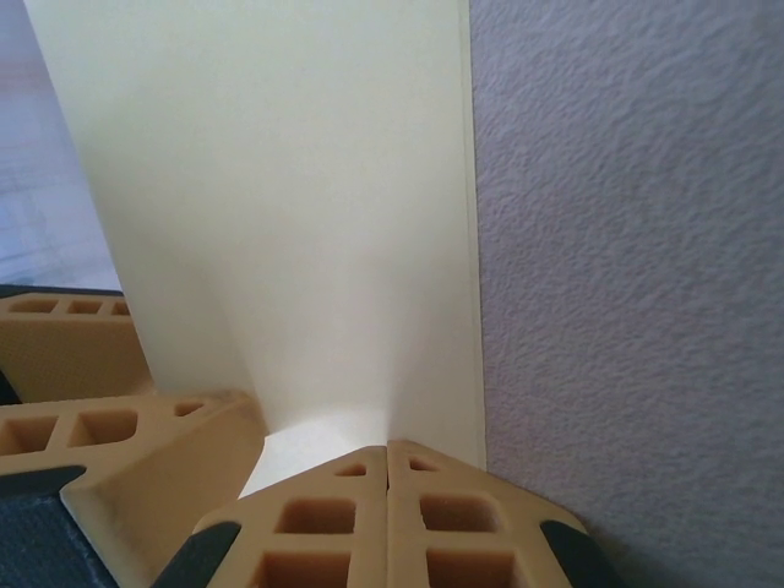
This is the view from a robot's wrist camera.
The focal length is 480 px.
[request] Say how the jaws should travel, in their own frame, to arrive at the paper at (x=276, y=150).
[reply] 0.018 m left, 0.059 m up, 0.006 m forward
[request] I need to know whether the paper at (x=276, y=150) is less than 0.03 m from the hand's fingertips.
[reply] No
